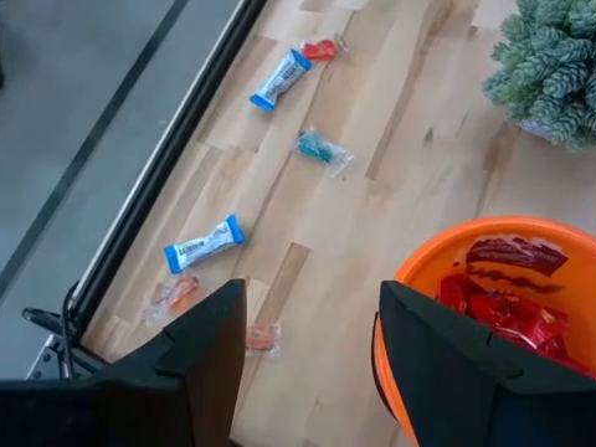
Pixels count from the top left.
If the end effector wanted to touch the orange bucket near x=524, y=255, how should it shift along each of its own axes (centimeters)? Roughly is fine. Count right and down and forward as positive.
(16, 6, 16)
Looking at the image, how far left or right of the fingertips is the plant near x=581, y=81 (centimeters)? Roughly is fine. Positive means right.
22
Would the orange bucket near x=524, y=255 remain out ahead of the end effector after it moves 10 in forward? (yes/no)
No
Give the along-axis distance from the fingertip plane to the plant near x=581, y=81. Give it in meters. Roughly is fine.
0.23
